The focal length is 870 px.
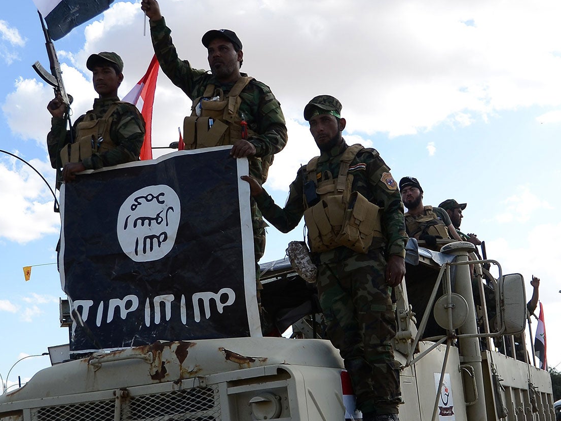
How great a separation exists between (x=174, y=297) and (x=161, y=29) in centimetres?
214

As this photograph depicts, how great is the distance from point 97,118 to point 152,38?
70 centimetres

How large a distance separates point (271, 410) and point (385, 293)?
108 cm

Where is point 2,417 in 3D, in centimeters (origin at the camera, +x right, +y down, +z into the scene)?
(-133, 99, 402)

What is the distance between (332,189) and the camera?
180 inches

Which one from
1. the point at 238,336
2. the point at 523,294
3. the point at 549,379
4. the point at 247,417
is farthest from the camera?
the point at 549,379

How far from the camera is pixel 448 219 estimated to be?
761cm

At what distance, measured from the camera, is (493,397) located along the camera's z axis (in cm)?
614

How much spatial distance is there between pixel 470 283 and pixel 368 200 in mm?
1985

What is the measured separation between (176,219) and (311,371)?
1.26 m

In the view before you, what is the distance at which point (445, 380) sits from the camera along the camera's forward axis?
5.48m

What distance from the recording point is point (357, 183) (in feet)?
15.3

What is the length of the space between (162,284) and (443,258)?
2.17 metres

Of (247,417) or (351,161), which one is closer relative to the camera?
(247,417)

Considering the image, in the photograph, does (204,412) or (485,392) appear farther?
(485,392)

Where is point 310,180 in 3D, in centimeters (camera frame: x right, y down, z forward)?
(16, -16, 476)

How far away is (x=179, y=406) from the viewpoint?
12.0ft

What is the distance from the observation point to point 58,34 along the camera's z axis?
654 cm

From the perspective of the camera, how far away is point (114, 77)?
18.7 ft

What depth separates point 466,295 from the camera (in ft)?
20.1

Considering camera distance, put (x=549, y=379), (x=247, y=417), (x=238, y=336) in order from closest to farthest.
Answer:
(x=247, y=417)
(x=238, y=336)
(x=549, y=379)

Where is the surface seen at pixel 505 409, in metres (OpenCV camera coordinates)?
(1.67, 1.49, 6.55)

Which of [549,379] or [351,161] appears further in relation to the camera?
[549,379]
